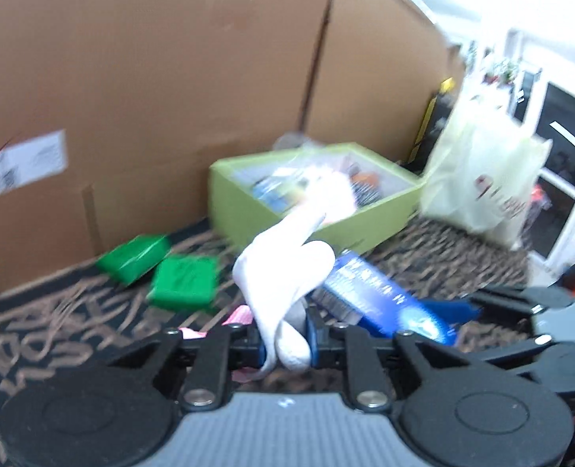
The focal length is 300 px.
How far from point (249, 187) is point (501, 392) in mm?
279

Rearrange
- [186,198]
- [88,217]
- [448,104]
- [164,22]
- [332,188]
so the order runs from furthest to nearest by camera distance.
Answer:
[448,104], [332,188], [186,198], [88,217], [164,22]

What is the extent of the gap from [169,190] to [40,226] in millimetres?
163

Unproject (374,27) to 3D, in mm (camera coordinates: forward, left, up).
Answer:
(437, -162, 387)

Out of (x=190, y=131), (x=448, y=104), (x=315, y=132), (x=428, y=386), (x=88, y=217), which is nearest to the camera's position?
(x=428, y=386)

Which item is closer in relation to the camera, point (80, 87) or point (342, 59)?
point (80, 87)

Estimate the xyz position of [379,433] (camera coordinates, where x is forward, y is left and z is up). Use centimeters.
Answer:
(4.8, -1.9, -4.1)

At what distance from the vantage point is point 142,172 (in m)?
0.298

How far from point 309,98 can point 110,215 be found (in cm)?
33.4

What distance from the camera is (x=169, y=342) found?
3.32 inches

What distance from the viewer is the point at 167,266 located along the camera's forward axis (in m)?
0.274

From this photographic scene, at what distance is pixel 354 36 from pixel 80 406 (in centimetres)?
55.5

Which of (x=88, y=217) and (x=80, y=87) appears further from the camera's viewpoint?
(x=88, y=217)

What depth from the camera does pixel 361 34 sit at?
426mm

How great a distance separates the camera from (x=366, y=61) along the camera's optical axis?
0.475m

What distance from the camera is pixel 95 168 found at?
0.252 m

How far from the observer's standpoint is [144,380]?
6.2 centimetres

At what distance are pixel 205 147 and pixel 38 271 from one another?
25.3 cm

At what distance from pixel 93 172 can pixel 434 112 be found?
86.3 cm

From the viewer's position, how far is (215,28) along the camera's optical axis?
0.262 metres

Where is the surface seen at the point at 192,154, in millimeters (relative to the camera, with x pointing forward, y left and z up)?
(337, 115, 97)

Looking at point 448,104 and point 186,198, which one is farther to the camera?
point 448,104

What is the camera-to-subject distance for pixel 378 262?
38.9 centimetres
